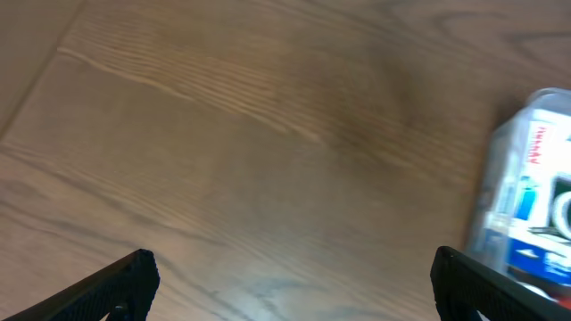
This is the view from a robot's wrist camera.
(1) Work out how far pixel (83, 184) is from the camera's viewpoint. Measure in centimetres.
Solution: 45.4
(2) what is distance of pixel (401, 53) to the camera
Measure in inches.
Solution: 17.5
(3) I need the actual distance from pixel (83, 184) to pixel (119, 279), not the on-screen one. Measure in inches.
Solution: 18.5
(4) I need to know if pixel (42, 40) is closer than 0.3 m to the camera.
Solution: No.
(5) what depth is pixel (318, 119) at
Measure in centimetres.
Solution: 43.5
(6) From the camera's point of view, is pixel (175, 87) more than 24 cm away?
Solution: Yes.
